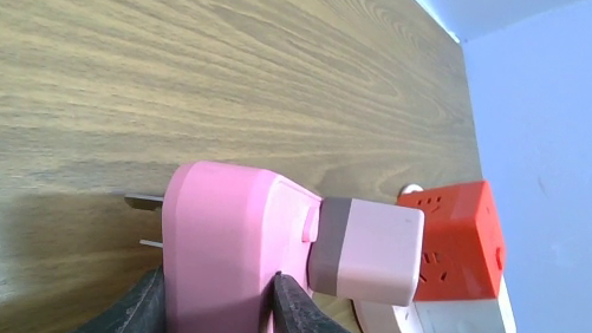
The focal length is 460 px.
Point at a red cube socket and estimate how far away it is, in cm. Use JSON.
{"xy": [464, 246], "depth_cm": 27.4}
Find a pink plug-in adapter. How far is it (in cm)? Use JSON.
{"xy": [241, 224], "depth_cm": 12.3}
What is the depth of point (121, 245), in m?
0.18
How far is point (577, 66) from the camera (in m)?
0.68
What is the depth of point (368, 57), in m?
0.41
